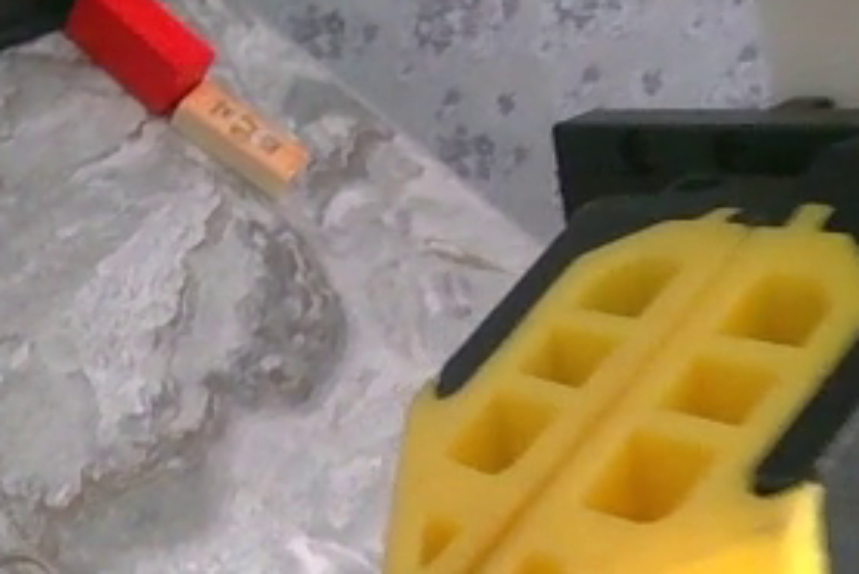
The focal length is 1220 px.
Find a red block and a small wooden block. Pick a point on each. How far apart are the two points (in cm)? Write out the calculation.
Red block: pixel (122, 29), depth ≈ 54.5 cm
Small wooden block: pixel (212, 116), depth ≈ 55.9 cm
Offset in the image plane ≈ 5.3 cm
Depth offset = 55.9 - 54.5 = 1.4 cm
Distance = sqrt(offset in the image plane^2 + depth offset^2) = sqrt(5.3^2 + 1.4^2) = 5.5 cm
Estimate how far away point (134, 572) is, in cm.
40.8
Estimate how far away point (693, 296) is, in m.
0.128
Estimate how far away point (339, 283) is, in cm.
55.7
